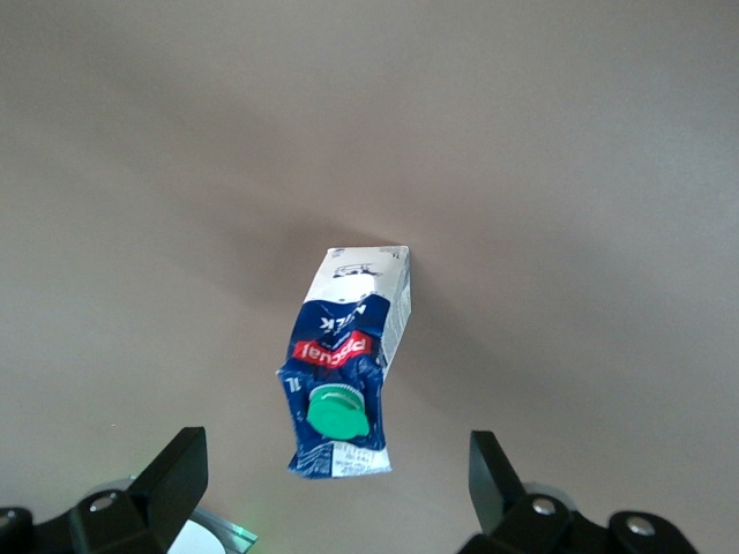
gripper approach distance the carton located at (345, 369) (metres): 0.09
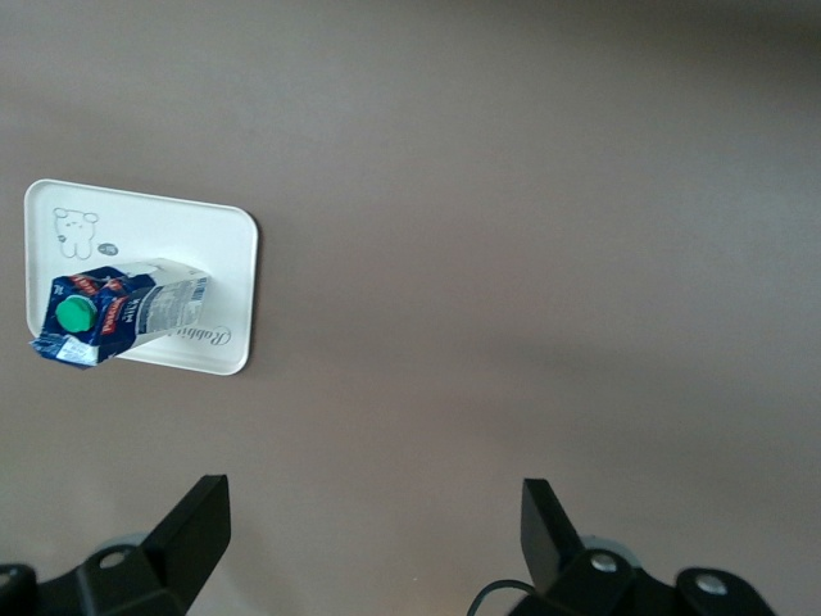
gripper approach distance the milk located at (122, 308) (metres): 0.33
